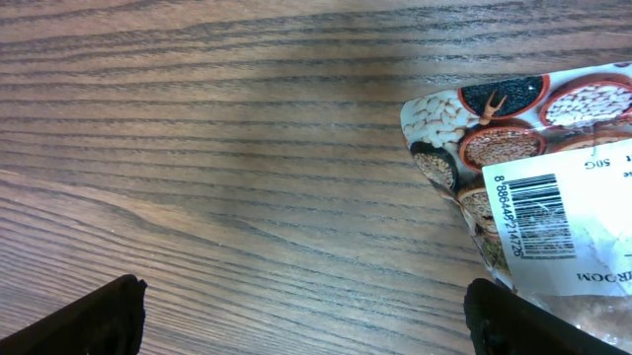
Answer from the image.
jaw tip to the packet distance - 0.074 meters
